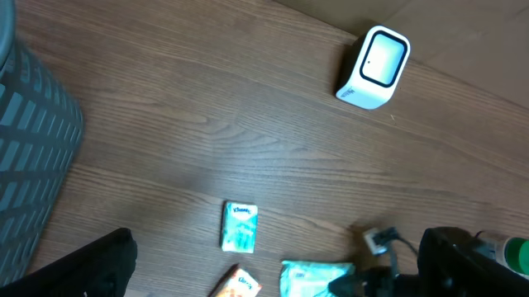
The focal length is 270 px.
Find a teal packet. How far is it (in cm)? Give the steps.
Position in the image: (240, 222)
Edge pixels: (237, 252), (241, 203)
Size in the image = √((241 − 237)² + (252 − 203)²) = 49 px
Physical size ≈ 7.5 cm
Depth = focal length × physical size / size in the image = 270 × 7.5 / 49 = 41.3 cm
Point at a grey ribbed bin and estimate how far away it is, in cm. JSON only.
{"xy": [41, 115], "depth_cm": 24.7}
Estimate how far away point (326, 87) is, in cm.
51.4
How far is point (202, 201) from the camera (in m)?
0.434
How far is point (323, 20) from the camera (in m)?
0.522
